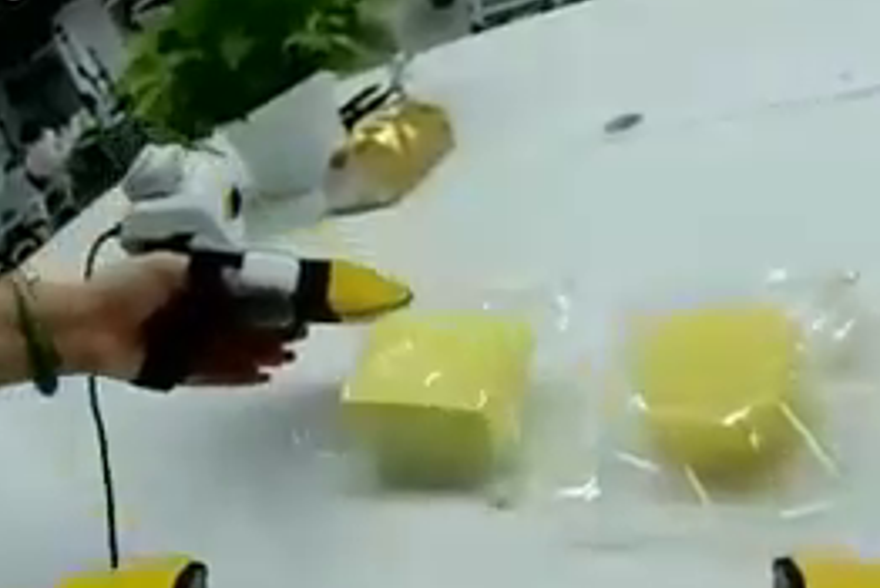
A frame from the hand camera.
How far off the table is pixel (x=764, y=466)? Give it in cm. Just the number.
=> 0.0
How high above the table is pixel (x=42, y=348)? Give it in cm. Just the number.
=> 14.9
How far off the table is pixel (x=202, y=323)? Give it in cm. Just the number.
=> 10.0
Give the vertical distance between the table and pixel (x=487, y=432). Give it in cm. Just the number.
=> 2.1
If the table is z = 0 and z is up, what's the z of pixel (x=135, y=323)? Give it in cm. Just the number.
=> 12.5
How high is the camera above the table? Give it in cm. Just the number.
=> 24.3
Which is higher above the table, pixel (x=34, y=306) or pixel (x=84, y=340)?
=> pixel (x=34, y=306)
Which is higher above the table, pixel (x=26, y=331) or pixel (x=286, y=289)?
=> pixel (x=26, y=331)
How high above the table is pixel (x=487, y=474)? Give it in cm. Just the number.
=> 0.0
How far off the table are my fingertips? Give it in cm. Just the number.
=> 13.7
